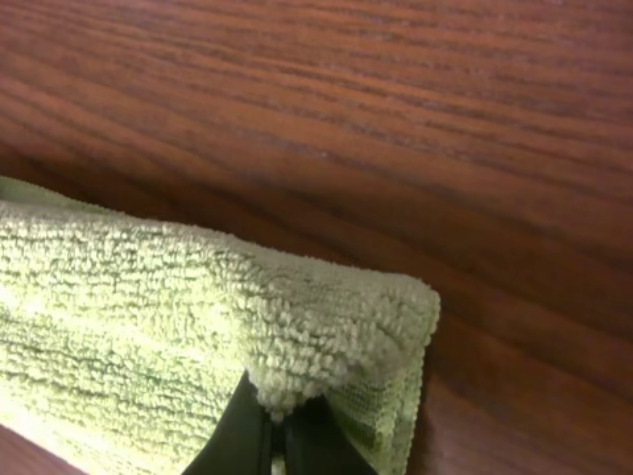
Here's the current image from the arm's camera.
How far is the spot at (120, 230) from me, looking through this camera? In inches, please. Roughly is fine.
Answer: 5
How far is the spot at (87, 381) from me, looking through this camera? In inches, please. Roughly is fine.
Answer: 6
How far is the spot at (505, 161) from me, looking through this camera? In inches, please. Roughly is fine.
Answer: 5
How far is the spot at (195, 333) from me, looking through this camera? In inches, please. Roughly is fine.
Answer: 5
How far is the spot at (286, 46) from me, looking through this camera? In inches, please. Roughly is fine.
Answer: 6
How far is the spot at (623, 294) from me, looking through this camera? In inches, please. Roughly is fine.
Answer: 5
